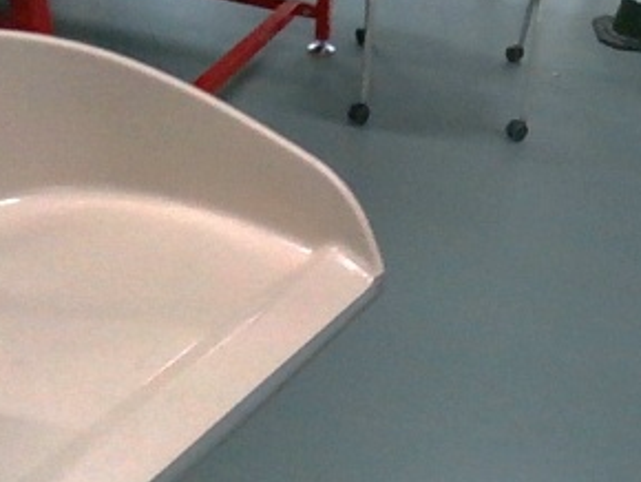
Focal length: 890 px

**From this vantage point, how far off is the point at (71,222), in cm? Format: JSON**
{"answer_cm": 31.7}

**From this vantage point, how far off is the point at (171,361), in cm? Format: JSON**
{"answer_cm": 26.8}

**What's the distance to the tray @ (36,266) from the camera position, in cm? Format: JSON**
{"answer_cm": 30.1}

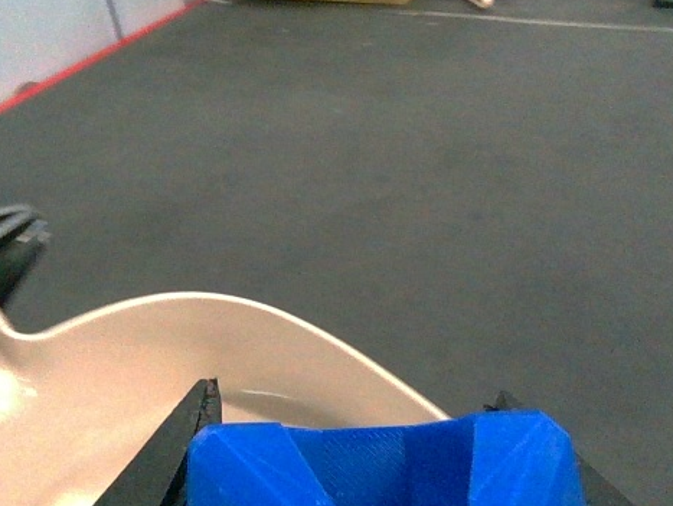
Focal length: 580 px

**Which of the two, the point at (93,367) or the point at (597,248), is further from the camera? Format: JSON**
{"answer": "point at (597,248)"}

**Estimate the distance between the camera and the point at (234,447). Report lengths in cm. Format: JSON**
{"answer_cm": 7.0}

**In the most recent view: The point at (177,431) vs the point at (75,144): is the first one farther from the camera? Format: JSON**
{"answer": false}

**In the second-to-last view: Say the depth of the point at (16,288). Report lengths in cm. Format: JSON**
{"answer_cm": 29.3}

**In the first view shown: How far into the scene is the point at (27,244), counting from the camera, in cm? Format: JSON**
{"answer_cm": 30.9}

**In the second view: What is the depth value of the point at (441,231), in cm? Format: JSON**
{"answer_cm": 68.5}

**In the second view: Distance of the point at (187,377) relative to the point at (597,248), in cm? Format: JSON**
{"answer_cm": 53.1}

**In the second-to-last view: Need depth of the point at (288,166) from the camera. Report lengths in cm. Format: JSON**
{"answer_cm": 29.8}

